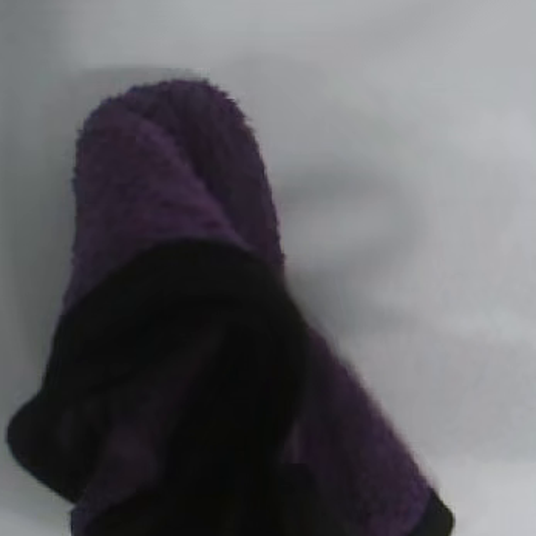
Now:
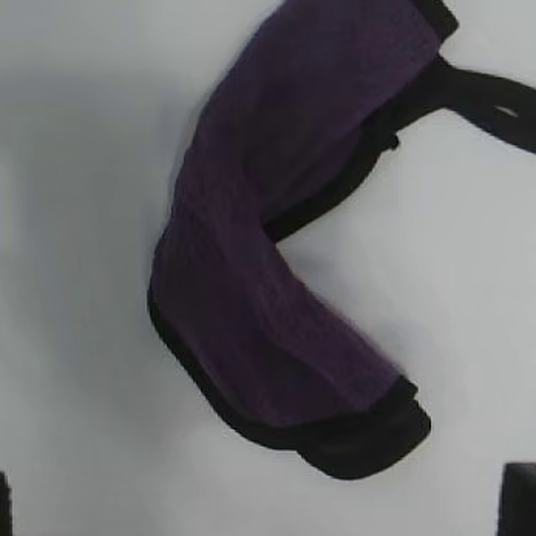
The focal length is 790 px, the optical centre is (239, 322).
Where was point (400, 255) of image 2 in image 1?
[503, 482]
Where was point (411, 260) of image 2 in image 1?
[520, 494]
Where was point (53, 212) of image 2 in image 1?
out of view
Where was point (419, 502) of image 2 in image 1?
out of view
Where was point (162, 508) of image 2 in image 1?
out of view
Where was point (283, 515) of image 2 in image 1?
out of view
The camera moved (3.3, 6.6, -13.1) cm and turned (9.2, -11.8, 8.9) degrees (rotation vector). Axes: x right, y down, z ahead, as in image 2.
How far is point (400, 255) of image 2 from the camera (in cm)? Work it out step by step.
Same point in image 1: (503, 482)
Lens distortion: small
Without the rotation = (503, 482) rotated by (-9.2, 11.8, -8.9) degrees = (755, 580)
Disparity in x = 755 − 400 = 355 px
Pixels from centre = 755 − 239 = 516 px
Depth = (focal length × move right − pixels from centre × move ahead) / disparity = (790 × 3.3 − 516 × (-13.1)) / 355 = (2607 − (-6759.6)) / 355 = 9366.6 / 355 = 26.4 cm
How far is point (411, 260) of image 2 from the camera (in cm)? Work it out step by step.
Same point in image 1: (520, 494)
Lens distortion: small
Without the rotation = (520, 494) rotated by (-9.2, 11.8, -8.9) degrees = (780, 592)
Disparity in x = 780 − 411 = 369 px
Pixels from centre = 780 − 239 = 541 px
Depth = (focal length × move right − pixels from centre × move ahead) / disparity = (790 × 3.3 − 541 × (-13.1)) / 369 = (2607 − (-7087.1)) / 369 = 9694.1 / 369 = 26.3 cm
